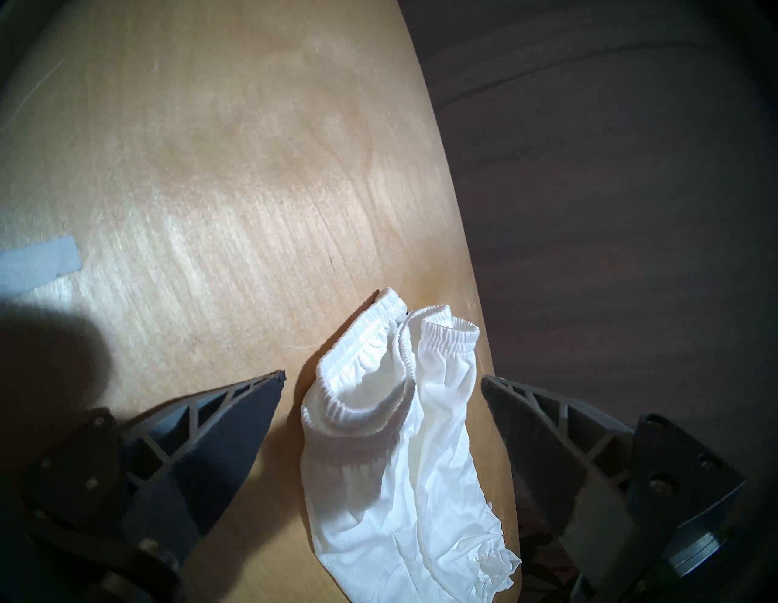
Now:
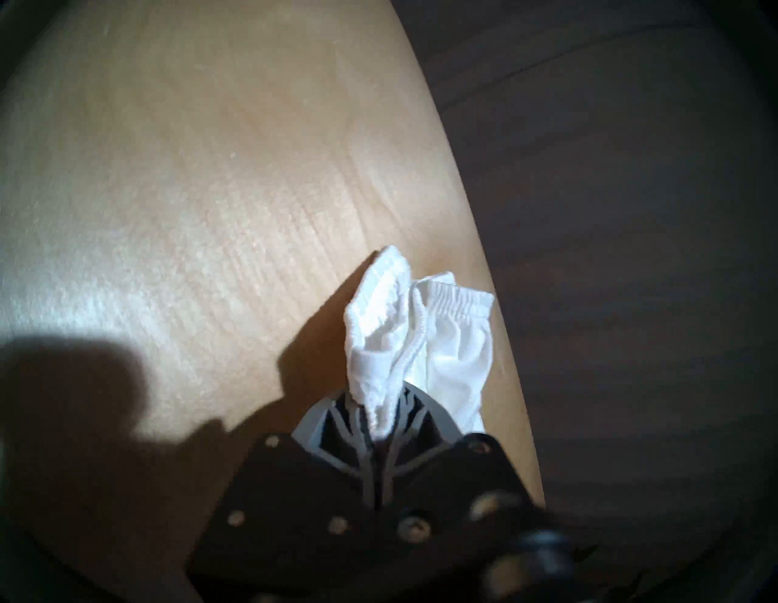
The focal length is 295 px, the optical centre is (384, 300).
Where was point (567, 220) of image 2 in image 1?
[548, 228]
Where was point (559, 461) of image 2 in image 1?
hidden
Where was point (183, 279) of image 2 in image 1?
[248, 308]
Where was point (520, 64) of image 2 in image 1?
[516, 75]
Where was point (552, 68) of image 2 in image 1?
[547, 81]
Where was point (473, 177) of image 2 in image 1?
[461, 180]
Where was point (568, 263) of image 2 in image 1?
[545, 269]
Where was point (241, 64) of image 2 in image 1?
[282, 102]
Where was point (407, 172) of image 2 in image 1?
[412, 196]
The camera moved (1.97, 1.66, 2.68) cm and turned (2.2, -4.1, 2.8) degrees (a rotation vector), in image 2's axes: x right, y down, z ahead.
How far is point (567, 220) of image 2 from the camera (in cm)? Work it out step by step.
Same point in image 1: (548, 228)
Lens distortion: too large to triangulate
Depth ~ 68.9 cm
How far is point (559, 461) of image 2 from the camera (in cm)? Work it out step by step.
Same point in image 1: hidden, so can't triangulate
Depth ~ 88.6 cm
